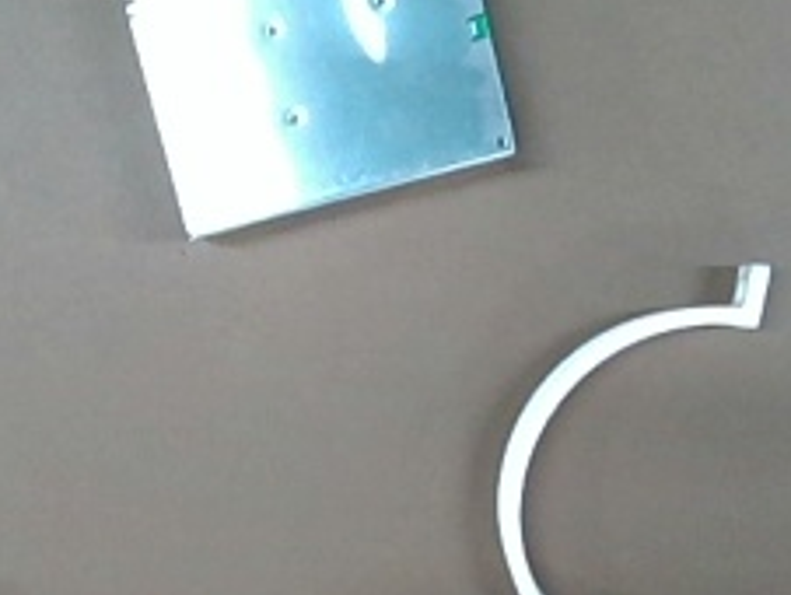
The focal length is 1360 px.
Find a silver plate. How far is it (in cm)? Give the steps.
Position in the image: (327, 64)
Edge pixels: (154, 112), (492, 21)
Size in the image = √((492 − 154)² + (112 − 21)²) = 350 px
Real size ≈ 13.2 cm
Depth = focal length × real size ÷ size in the image = 1360 × 13.2 ÷ 350 = 51.3 cm
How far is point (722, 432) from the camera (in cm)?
57.1
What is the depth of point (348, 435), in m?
0.577
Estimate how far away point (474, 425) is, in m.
0.574
